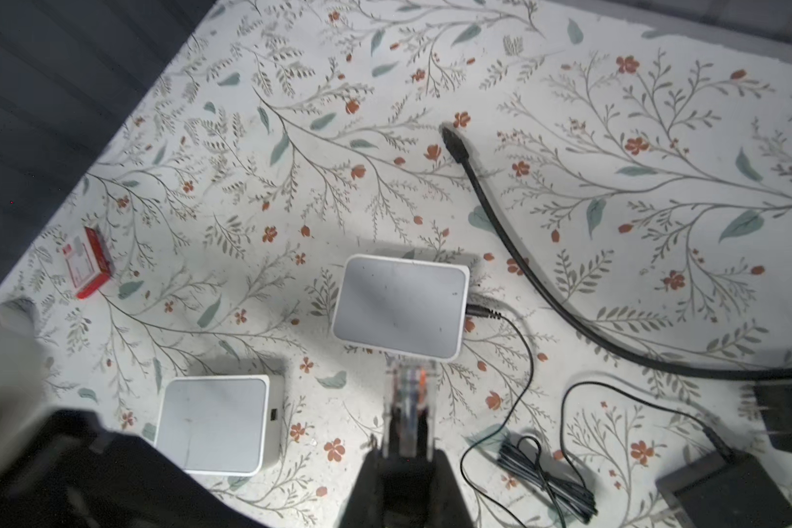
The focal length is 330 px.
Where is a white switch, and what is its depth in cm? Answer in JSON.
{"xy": [401, 306], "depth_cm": 25.7}
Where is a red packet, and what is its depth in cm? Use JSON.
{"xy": [89, 261], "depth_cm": 35.8}
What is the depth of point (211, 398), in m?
0.27
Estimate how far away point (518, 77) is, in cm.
30.8
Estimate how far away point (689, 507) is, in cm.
18.5
